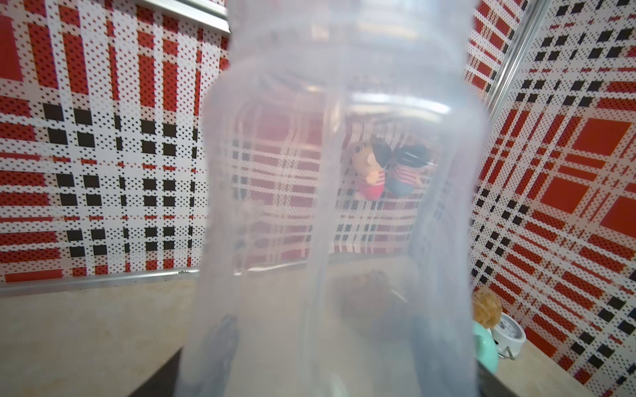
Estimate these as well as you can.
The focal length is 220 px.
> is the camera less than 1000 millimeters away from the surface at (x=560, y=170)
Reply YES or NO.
YES
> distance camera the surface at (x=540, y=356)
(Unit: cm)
51.8 centimeters
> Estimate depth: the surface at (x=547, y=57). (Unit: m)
0.614 meters
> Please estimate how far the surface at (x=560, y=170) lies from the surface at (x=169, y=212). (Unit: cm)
95.0 centimeters
